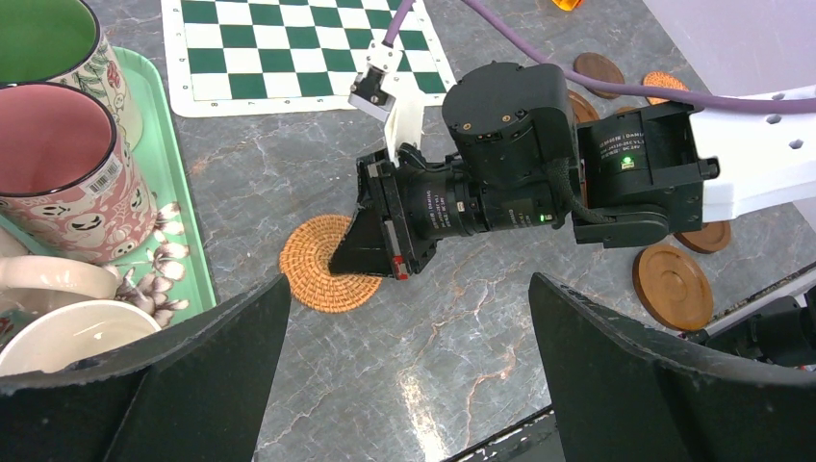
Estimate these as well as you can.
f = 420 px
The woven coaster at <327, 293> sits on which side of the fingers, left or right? Left, I think.
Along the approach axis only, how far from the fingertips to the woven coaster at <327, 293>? About 0.121 m, forward only.
